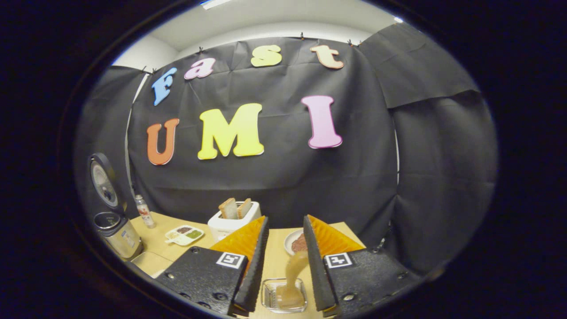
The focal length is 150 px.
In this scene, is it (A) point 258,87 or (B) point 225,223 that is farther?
(A) point 258,87

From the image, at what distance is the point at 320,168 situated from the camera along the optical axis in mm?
670

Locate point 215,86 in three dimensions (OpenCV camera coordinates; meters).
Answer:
(-0.406, -0.510, 0.659)

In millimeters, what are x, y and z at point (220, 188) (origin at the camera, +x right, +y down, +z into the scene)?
(-318, 146, 657)

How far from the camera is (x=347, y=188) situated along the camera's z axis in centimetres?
67.0

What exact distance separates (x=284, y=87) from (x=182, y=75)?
76.4 cm

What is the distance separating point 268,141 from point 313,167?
0.834 feet

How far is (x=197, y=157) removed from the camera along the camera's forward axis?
0.66 metres

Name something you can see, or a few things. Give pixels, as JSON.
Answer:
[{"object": "chopstick holder", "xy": [267, 293]}, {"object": "wooden spoon", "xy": [293, 277]}]

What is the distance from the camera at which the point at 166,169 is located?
0.64 meters

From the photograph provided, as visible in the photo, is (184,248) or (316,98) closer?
(184,248)

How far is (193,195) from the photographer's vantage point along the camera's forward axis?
64.8cm

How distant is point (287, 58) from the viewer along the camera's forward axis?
2.209 ft

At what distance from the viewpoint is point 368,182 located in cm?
66.4

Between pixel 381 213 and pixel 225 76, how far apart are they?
1.32 meters

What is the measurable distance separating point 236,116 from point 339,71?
689mm

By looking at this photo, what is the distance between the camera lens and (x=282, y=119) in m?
0.67

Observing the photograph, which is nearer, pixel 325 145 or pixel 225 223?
pixel 225 223
